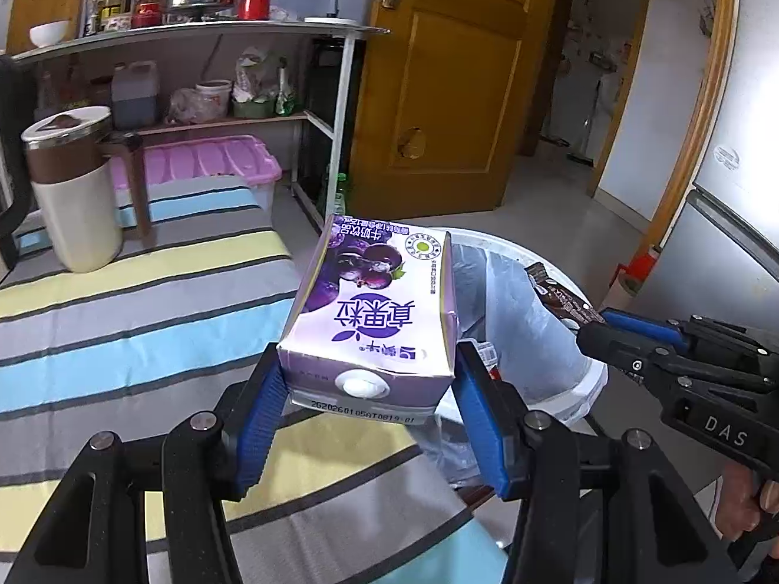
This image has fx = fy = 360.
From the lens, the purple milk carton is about 11.0 centimeters away.
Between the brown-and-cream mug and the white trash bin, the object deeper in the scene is the white trash bin.
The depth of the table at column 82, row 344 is 20.0 centimeters.
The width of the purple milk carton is 5.2 centimeters.
